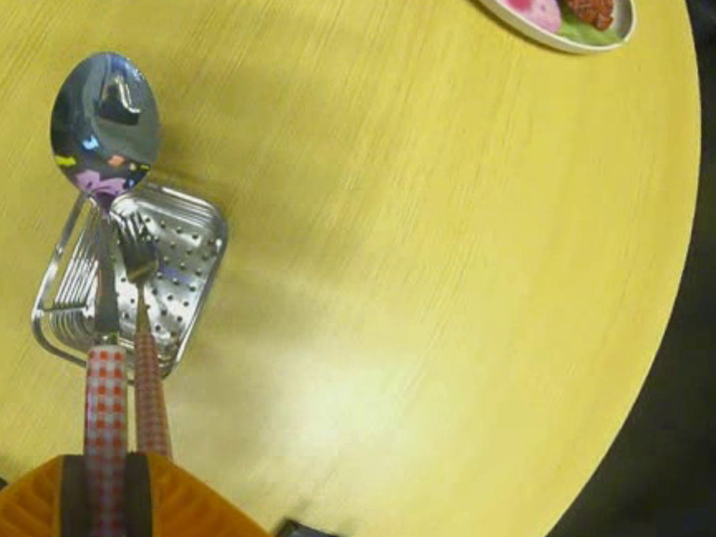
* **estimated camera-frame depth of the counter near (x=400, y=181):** 14.2 inches.
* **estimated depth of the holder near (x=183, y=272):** 12.1 inches.
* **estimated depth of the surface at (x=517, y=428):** 14.4 inches.
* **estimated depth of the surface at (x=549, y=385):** 14.8 inches.
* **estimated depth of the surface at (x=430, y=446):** 13.7 inches.
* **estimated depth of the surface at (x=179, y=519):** 4.1 inches.
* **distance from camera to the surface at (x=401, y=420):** 13.6 inches.
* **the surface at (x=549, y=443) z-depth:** 14.7 inches.
